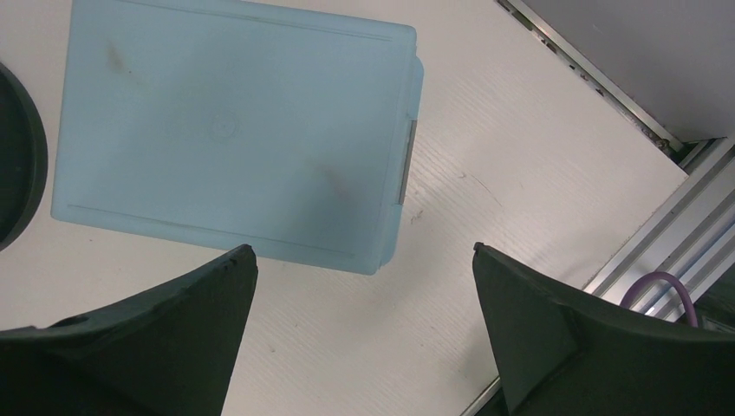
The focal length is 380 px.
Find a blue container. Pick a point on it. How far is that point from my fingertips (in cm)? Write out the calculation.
Where the fingertips would meet: pixel (364, 256), depth ~ 14.9 cm
Blue container: pixel (241, 110), depth ~ 29.4 cm
Ahead = object depth - fingertip depth = 29.4 - 14.9 = 14.5 cm
Right of the fingertips ~ -9.8 cm
Down from the fingertips ~ -9.7 cm
Total distance = sqrt(ahead**2 + right**2 + down**2) = sqrt(14.5**2 + (-9.8)**2 + (-9.7)**2) = 20.0 cm
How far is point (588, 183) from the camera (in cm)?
37.9
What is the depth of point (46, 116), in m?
0.388
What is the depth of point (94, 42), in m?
0.292
